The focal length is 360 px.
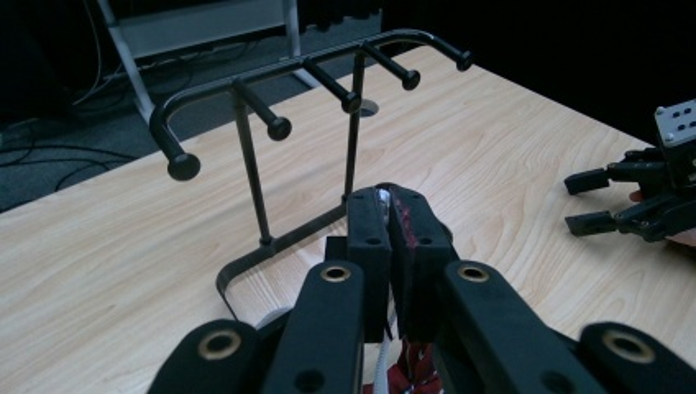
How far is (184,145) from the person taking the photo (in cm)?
44.8

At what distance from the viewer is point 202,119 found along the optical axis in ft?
5.099

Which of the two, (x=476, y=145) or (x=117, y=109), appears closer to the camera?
(x=476, y=145)

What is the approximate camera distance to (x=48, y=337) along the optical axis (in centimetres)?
28.0

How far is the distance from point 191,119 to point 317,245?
143.6 cm

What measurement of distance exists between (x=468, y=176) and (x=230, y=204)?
0.277m

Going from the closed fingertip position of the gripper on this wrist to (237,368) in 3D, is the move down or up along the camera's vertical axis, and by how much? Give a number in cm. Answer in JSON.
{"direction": "down", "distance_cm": 1.8}

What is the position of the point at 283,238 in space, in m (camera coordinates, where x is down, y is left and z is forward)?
(0.039, 0.058, 0.324)

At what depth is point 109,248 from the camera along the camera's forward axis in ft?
1.112

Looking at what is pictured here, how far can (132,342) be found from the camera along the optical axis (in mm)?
280

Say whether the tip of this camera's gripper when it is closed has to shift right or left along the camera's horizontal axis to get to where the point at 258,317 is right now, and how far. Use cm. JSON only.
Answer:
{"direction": "left", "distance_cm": 8.3}

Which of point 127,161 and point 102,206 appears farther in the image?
point 127,161

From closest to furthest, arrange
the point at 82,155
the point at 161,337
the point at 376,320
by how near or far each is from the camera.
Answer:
the point at 376,320 < the point at 161,337 < the point at 82,155

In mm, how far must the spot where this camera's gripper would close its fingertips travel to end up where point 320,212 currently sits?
272

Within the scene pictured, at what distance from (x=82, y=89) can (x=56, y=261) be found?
172.4 centimetres

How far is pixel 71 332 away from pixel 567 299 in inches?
16.64

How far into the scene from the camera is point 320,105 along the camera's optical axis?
20.61 inches

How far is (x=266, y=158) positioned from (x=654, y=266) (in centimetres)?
42.7

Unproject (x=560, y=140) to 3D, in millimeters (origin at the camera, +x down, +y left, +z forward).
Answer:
(-77, -294, 486)

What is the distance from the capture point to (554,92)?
1.091 meters

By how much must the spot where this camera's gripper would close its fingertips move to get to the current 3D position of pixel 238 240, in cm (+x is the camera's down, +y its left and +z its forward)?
(3.7, 11.7, 23.9)

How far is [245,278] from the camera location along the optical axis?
31.2 centimetres

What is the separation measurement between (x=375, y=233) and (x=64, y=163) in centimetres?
166.4

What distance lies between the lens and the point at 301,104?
0.524 m

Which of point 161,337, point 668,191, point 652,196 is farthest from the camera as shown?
point 652,196

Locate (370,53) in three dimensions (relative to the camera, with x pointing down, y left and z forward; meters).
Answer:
(-0.092, -0.015, 0.228)

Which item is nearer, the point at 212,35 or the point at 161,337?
the point at 161,337
